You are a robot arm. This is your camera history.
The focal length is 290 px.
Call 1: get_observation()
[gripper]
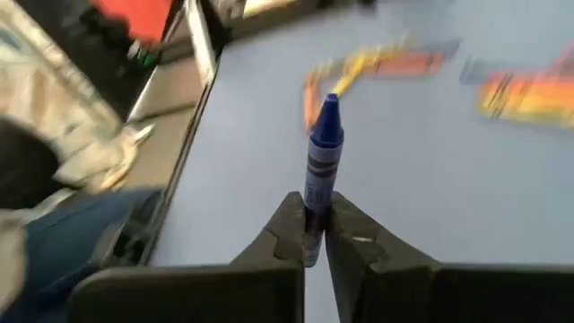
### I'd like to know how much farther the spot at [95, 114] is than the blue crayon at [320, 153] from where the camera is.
Just about 1.686 meters.

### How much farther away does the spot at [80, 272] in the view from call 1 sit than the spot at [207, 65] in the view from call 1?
Approximately 0.106 meters.

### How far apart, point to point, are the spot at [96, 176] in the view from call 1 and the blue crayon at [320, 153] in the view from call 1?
Roughly 2.030 meters in a straight line.

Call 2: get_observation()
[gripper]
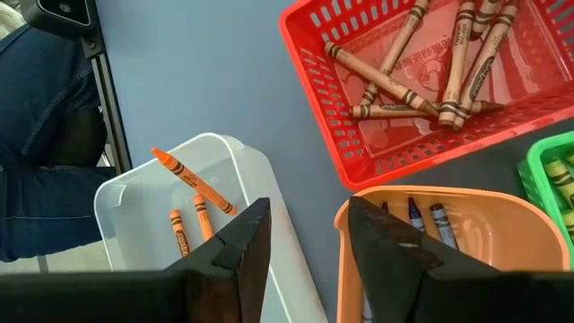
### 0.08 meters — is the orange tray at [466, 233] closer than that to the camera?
nope

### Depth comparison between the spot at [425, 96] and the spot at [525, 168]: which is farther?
The spot at [425, 96] is further.

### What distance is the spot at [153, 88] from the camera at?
0.278 meters from the camera.

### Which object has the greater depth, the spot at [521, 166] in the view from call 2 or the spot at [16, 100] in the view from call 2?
Looks like the spot at [16, 100] in the view from call 2.

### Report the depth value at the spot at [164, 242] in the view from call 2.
Maybe 0.252 meters.

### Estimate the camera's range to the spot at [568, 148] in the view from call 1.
The spot at [568, 148] in the view from call 1 sits about 0.240 meters away.

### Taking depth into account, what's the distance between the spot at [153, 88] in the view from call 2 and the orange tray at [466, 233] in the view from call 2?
The distance is about 0.284 meters.

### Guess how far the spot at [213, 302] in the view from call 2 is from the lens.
0.039 meters from the camera.

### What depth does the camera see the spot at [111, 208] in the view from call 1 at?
It's about 0.640 meters away.

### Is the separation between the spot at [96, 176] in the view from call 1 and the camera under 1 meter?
nope

